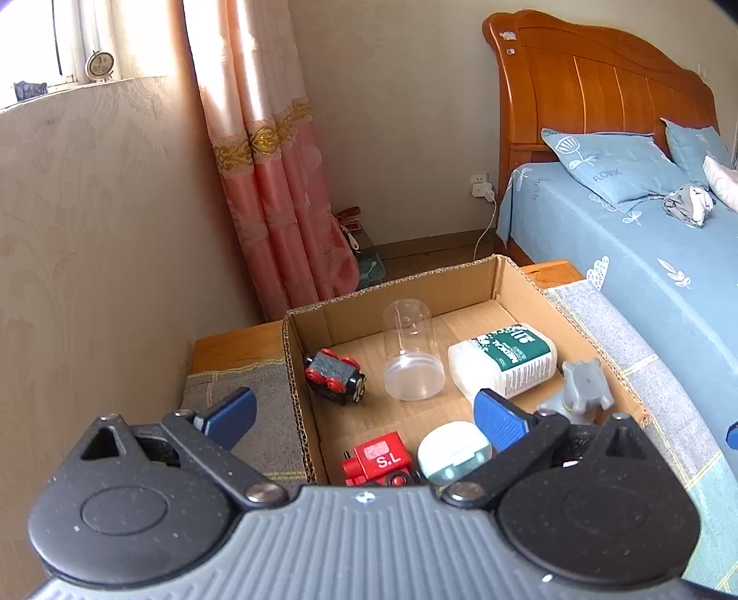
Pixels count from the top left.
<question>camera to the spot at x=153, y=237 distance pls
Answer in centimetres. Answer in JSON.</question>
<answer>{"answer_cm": 36.3}</answer>
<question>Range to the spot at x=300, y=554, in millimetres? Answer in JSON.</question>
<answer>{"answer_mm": 45}</answer>
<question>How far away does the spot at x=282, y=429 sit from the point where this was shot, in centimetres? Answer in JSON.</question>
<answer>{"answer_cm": 31.0}</answer>
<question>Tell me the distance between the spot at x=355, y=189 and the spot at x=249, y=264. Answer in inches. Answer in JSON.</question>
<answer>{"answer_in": 29.7}</answer>
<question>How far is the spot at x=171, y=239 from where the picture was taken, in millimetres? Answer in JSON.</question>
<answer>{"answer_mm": 414}</answer>
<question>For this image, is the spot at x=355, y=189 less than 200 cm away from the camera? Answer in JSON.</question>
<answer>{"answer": true}</answer>
